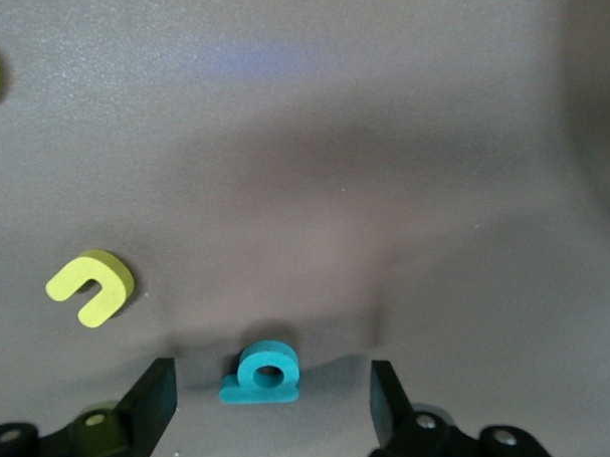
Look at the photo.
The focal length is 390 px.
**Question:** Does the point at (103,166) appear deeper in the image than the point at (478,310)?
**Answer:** no

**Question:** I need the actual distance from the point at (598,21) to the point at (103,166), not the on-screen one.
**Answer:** 16.6cm

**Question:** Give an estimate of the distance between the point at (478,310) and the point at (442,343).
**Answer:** 1.9cm

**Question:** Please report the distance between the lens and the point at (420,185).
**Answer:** 13.7cm

